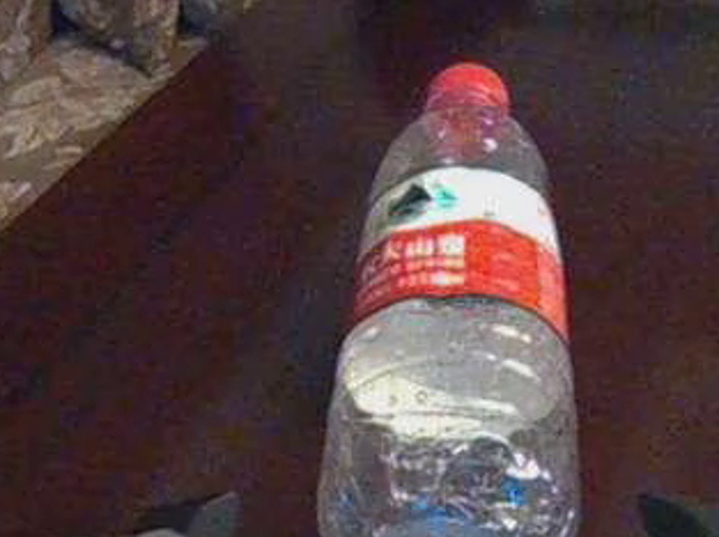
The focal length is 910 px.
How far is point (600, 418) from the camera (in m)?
0.283
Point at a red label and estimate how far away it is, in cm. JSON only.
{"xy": [469, 255], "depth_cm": 24.1}
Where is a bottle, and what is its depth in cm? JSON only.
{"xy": [449, 478], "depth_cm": 20.2}
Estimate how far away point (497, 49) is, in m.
0.454
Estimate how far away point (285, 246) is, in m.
0.360
